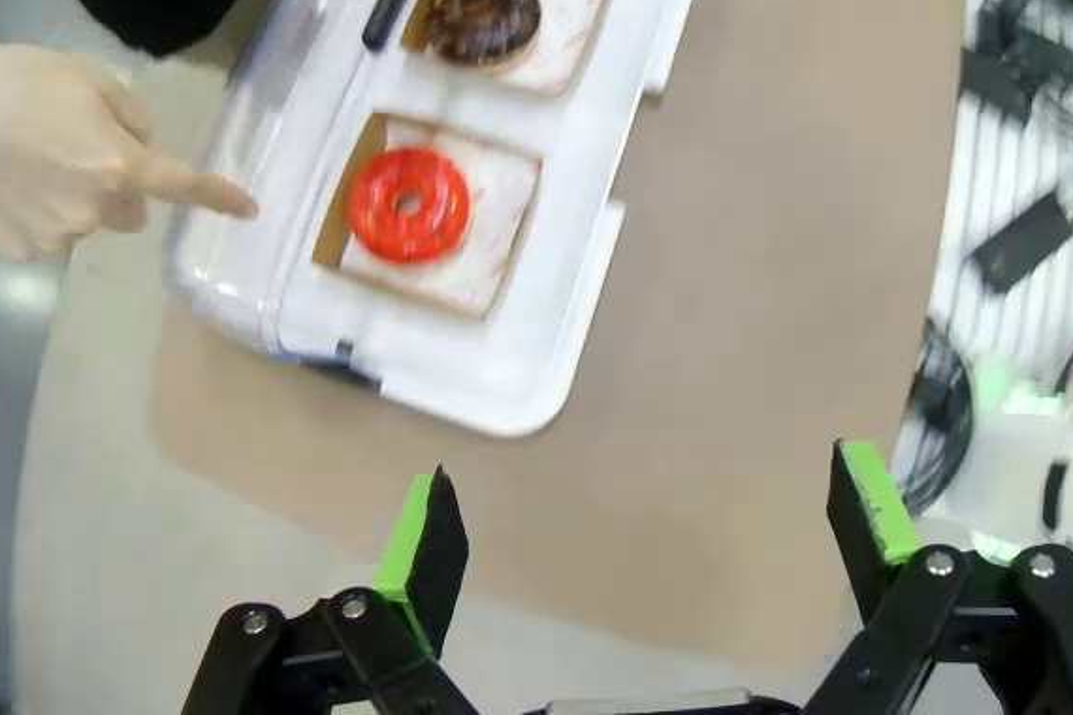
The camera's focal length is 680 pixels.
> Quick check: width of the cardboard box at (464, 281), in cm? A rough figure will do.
Somewhere near 14 cm.
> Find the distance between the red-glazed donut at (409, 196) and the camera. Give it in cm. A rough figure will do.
It's 50 cm away.
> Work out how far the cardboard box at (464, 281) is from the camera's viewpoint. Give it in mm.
Looks like 492 mm.
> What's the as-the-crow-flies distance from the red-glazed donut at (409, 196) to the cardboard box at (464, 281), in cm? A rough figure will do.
About 8 cm apart.
